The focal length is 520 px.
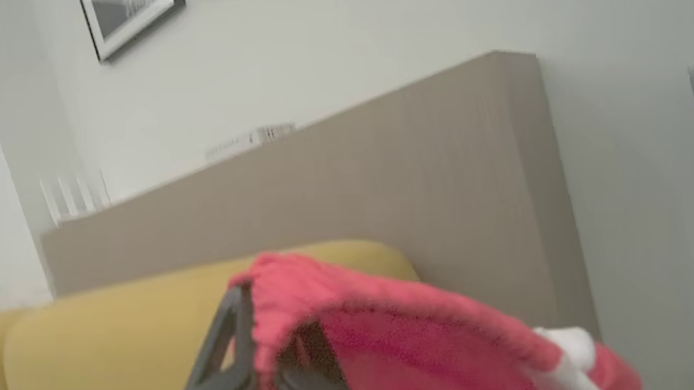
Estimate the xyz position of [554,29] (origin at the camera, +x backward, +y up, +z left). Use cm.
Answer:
(-103.6, 29.1, -36.4)

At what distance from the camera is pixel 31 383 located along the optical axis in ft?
3.830

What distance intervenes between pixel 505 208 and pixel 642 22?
0.402m

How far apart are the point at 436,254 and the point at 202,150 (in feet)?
2.899

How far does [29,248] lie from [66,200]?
215mm

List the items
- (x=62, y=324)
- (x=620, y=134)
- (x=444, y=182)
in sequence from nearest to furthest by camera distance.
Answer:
1. (x=444, y=182)
2. (x=620, y=134)
3. (x=62, y=324)

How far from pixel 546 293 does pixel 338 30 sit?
29.55 inches

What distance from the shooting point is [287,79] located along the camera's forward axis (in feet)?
4.444

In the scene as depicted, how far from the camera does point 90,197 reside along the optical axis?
70.27 inches

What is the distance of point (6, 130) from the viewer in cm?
165.4

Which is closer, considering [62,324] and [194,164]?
[62,324]

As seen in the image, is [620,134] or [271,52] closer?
[620,134]

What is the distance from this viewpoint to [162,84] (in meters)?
1.585

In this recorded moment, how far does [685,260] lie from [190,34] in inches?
50.27

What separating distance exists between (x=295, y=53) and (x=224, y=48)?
0.782ft

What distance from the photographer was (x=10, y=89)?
67.26 inches

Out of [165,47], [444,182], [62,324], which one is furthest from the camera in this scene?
[165,47]

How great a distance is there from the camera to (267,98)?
139.4 centimetres

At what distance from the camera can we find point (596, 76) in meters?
1.011

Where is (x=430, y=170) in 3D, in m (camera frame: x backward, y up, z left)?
(-0.903, 0.038, -0.134)

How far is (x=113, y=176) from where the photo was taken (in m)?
1.784

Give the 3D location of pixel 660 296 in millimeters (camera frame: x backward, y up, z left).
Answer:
(-997, -184, -553)

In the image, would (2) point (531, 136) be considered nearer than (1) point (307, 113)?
Yes
